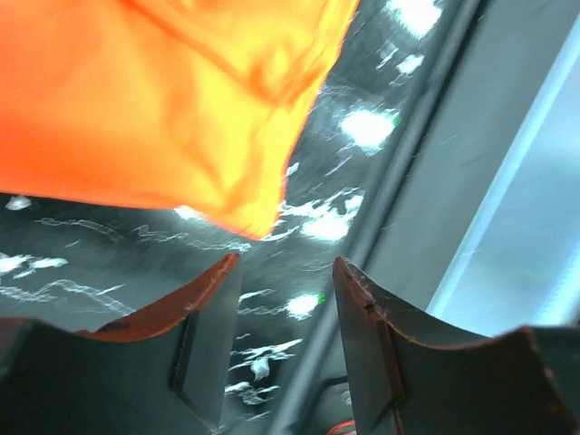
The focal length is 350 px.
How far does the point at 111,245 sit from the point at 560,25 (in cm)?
38.8

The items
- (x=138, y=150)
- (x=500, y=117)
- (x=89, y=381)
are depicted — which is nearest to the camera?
(x=89, y=381)

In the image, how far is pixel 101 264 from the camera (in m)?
0.19

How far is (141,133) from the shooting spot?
0.17 m

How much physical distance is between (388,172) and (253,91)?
0.13 m

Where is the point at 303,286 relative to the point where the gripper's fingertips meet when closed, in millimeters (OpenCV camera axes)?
(11, 31, 121)

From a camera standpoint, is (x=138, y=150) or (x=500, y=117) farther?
(x=500, y=117)

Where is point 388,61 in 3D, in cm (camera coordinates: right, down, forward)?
(6.3, -10.4, 23.0)

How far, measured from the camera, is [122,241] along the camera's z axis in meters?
0.19

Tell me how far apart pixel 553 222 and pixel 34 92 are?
1.792ft

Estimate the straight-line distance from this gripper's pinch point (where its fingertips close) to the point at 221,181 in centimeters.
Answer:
6.5

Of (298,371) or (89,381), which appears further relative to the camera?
(298,371)

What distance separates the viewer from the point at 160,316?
0.272 feet

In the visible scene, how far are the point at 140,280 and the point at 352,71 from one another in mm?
179

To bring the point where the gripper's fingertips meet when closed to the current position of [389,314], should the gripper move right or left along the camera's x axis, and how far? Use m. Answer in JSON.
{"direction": "right", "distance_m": 0.026}

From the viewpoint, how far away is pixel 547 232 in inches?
17.99

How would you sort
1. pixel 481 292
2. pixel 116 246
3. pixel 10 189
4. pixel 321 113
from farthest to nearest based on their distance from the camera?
1. pixel 481 292
2. pixel 321 113
3. pixel 116 246
4. pixel 10 189

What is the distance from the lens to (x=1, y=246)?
16.1cm

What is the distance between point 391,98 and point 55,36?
193mm

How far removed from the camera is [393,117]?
25.1cm

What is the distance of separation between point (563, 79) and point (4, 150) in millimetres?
437

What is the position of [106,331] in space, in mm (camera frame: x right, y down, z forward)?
(-38, 22, 71)

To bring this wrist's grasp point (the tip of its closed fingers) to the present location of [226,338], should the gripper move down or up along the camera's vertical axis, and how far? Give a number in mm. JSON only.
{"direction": "down", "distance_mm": 21}

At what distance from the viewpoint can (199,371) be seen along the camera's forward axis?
0.291 ft

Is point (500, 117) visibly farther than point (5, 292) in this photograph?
Yes

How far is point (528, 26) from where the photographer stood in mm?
282

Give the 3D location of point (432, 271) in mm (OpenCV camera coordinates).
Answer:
(140, 50, 349)
